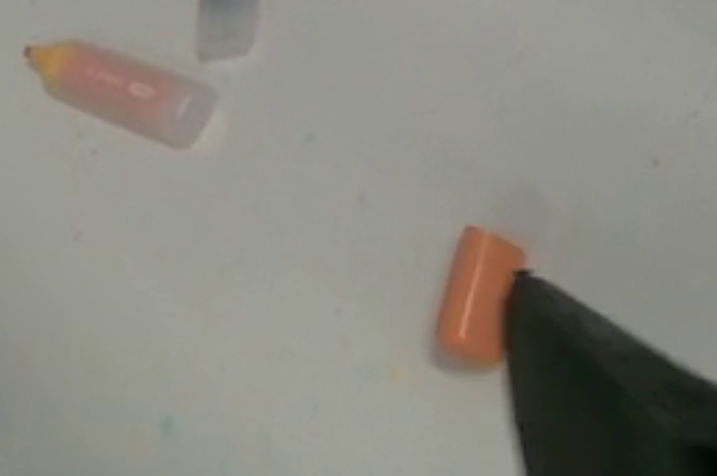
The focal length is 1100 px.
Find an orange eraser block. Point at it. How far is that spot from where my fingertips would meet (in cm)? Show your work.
Where the fingertips would meet: at (224, 307), depth ≈ 14.9 cm
Orange eraser block: at (488, 261), depth ≈ 35.2 cm
Ahead = object depth − fingertip depth = 35.2 − 14.9 = 20.3 cm
Right of the fingertips ≈ 7.8 cm
Down from the fingertips ≈ 1.2 cm
Total distance = √(ahead² + right² + down²) = √(20.3² + 7.8² + 1.2²) = 21.8 cm
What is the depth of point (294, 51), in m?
0.44
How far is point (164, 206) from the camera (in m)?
0.43
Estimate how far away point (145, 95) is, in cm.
44.4
